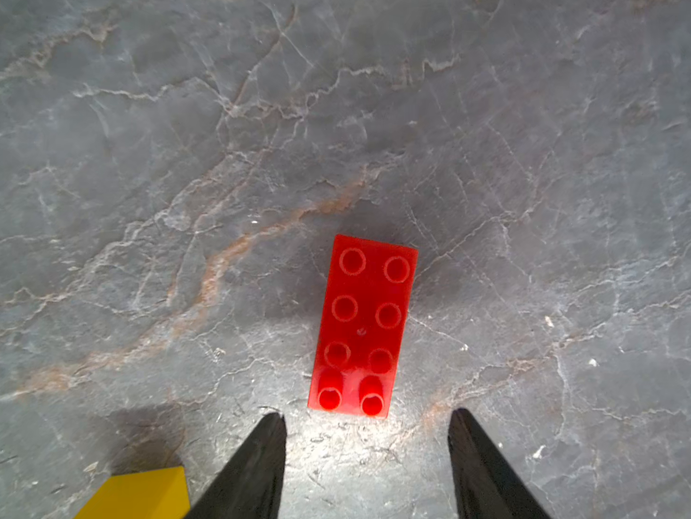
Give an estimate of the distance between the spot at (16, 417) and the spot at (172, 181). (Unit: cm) ~11.3 cm.
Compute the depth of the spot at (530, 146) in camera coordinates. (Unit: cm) ~13.2 cm.
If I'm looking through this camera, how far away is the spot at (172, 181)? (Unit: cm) ~13.2 cm.
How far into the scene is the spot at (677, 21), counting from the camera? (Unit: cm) ~12.7 cm.
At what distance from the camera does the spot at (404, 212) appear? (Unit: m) ~0.135 m.
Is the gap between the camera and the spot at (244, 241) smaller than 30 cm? Yes.
